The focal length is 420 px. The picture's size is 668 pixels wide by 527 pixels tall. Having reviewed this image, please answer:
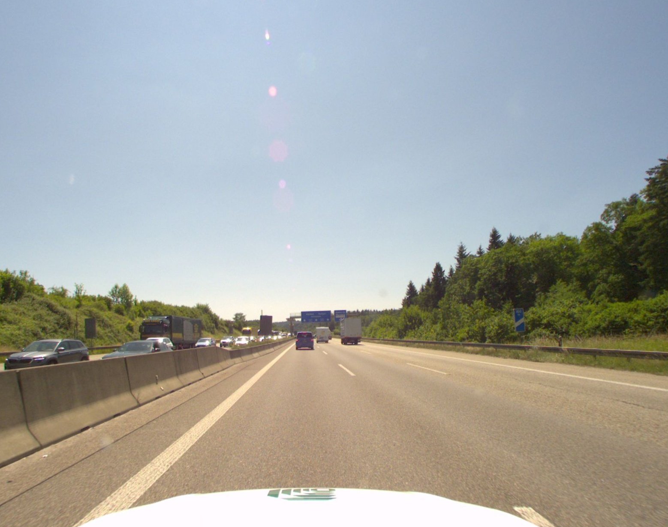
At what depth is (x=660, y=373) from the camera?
1505 centimetres

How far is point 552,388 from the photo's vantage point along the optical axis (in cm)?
1159

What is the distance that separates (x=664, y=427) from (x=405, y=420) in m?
3.98

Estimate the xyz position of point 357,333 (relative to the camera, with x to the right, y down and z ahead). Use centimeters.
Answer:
(313, 1025, 6081)

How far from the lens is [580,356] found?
786 inches

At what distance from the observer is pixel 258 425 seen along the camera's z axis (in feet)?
21.9

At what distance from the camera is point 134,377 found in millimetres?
8983

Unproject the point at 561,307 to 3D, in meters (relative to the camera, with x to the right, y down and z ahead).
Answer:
(22.97, 4.69, 44.80)

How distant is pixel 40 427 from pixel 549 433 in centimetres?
754

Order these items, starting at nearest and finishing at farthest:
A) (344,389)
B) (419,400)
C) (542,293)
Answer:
1. (419,400)
2. (344,389)
3. (542,293)

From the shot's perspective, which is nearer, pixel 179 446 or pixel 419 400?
pixel 179 446

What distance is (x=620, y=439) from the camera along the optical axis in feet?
19.4

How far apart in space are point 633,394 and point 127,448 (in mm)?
11254

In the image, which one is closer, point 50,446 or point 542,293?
point 50,446

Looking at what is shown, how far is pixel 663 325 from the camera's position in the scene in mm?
31887

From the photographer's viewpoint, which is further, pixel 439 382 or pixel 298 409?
pixel 439 382

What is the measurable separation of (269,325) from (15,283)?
2840cm

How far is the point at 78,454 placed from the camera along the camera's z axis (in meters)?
4.88

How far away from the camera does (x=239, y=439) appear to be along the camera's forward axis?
18.9 ft

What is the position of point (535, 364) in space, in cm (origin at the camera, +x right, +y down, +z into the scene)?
(941, 480, 2021)

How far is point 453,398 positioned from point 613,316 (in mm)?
31581

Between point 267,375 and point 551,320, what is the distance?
37167 mm

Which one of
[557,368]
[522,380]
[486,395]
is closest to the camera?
[486,395]
